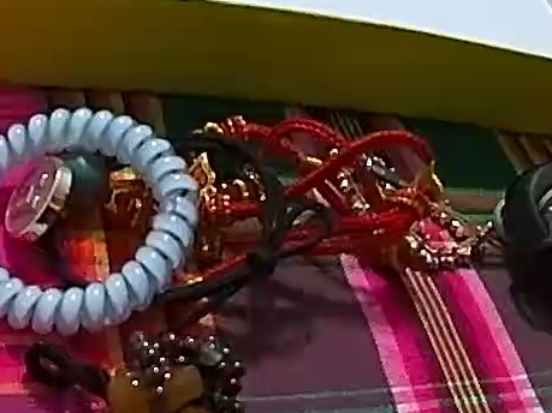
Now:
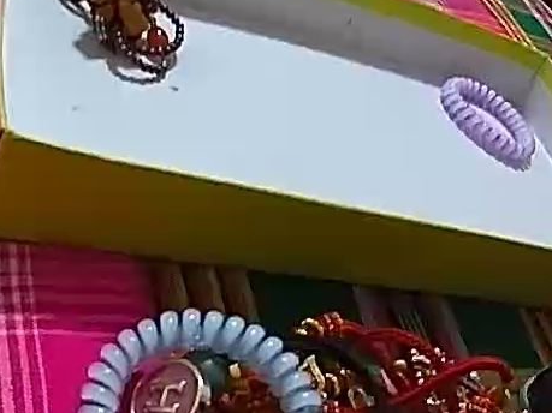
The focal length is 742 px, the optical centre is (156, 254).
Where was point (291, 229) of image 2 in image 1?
[184, 37]
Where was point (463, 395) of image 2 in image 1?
[378, 181]
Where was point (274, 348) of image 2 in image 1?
[143, 136]
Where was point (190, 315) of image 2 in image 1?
[58, 114]
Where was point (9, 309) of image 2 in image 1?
out of view
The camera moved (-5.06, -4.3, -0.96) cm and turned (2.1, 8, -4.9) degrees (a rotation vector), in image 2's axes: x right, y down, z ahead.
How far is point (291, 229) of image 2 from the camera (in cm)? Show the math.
Same point in image 1: (184, 37)
Lens distortion: too large to triangulate
Estimated depth ~ 19.7 cm
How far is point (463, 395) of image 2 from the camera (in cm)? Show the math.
Same point in image 1: (378, 181)
Lens distortion: too large to triangulate
Estimated depth ~ 17.8 cm
